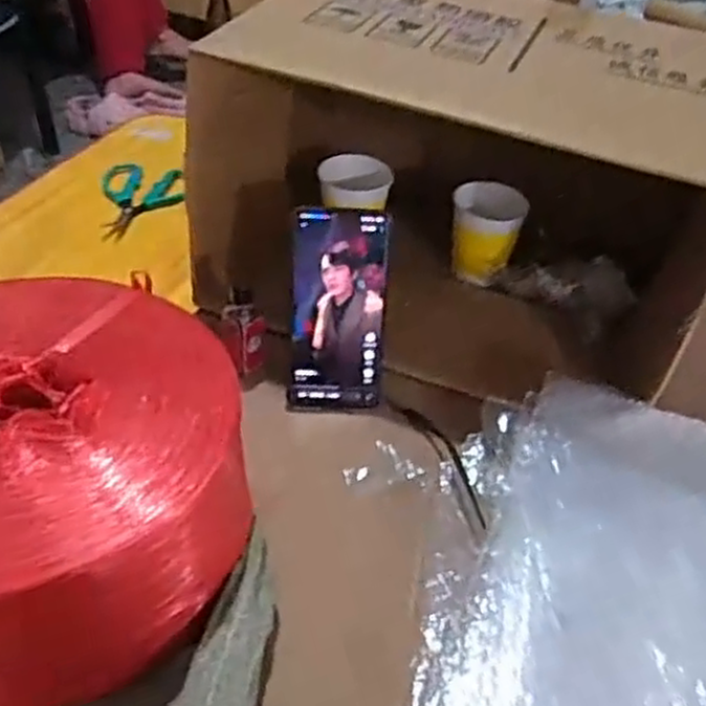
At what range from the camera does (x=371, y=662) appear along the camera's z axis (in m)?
0.60

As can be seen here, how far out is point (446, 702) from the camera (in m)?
0.46

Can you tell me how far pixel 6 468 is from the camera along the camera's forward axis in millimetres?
445

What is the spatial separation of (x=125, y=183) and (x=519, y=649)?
701 millimetres

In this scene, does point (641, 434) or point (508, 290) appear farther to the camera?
point (508, 290)

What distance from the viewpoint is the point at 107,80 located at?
8.639ft

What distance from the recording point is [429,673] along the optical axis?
1.567 ft

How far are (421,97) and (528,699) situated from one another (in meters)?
0.41

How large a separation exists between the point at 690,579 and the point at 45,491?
1.371ft

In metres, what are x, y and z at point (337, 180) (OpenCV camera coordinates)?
(-0.014, -0.166, 0.770)

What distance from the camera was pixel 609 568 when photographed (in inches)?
21.16

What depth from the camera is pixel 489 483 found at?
1.923 ft

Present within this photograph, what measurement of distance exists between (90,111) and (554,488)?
242.8cm

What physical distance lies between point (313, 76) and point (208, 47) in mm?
81

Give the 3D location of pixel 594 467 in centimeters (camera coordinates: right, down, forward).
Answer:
(18.0, 8.5, 59.0)

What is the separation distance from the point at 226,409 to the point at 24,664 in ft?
0.59

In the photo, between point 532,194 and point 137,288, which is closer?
point 137,288

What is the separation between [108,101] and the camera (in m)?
2.67

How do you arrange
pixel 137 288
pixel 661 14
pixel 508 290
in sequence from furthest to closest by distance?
pixel 661 14 > pixel 508 290 > pixel 137 288

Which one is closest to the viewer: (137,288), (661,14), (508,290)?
(137,288)

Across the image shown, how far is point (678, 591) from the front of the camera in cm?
53.2

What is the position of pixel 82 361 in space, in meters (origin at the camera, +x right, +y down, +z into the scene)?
(-0.170, 0.006, 0.507)

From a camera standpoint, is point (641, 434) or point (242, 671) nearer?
point (242, 671)
